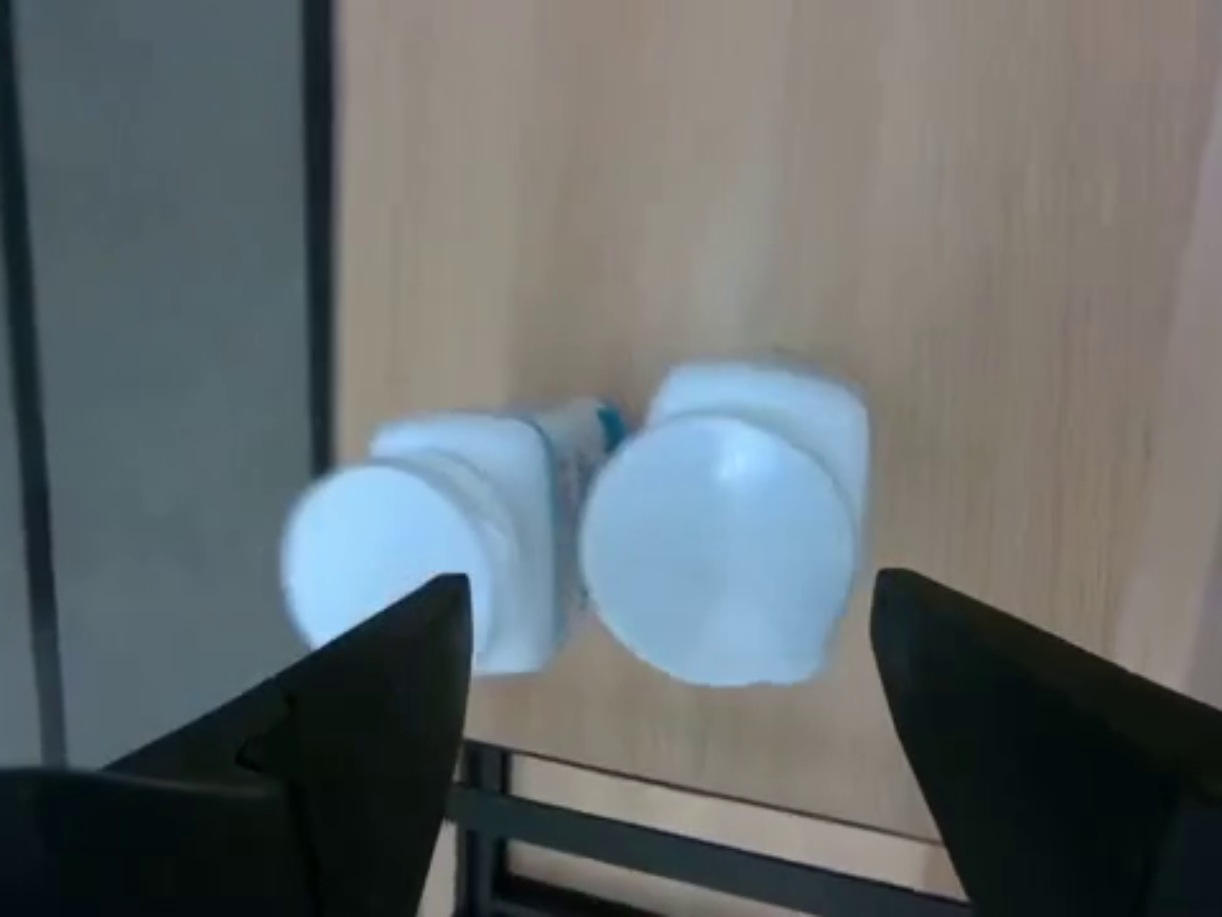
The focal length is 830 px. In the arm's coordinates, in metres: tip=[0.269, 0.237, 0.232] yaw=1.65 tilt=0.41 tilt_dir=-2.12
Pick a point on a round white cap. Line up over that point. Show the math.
Round white cap: at (721, 536)
Going straight down, the gripper lands at: (689, 592)
Gap right in the image ≈ 0.005 m
Gap up in the image ≈ 0.009 m
Image right, in the arm's axes = (cos(yaw), sin(yaw)) = (cos(1.65), sin(1.65)) = (-0.079, 0.997)
Image up, in the arm's axes = (-sin(yaw), cos(yaw)) = (-0.997, -0.079)
Move = gap right × image right + gap up × image up = 0.005 × (-0.079, 0.997) + 0.009 × (-0.997, -0.079) = (-0.009, 0.004) m
Target = tip + move = (0.269, 0.237) + (-0.009, 0.004) = (0.260, 0.241) m
Distance to move = √((-0.009)² + 0.004²) = 0.010 m
Lined up to begin with (within 0.02 m)? 0.010 < 0.02, so yes
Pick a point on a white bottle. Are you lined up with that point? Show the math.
White bottle: at (462, 497)
Going straight down, the gripper lands at: (689, 592)
Gap right in the image ≈ -0.035 m
Gap up in the image ≈ 0.013 m
Image right, in the arm's axes = (cos(yaw), sin(yaw)) = (cos(1.65), sin(1.65)) = (-0.079, 0.997)
Image up, in the arm's axes = (-sin(yaw), cos(yaw)) = (-0.997, -0.079)
Move = gap right × image right + gap up × image up = -0.035 × (-0.079, 0.997) + 0.013 × (-0.997, -0.079) = (-0.010, -0.036) m
Target = tip + move = (0.269, 0.237) + (-0.010, -0.036) = (0.259, 0.201) m
Distance to move = √((-0.010)² + (-0.036)²) = 0.037 m
Lined up (within 0.02 m)? 0.037 ≥ 0.02, so no
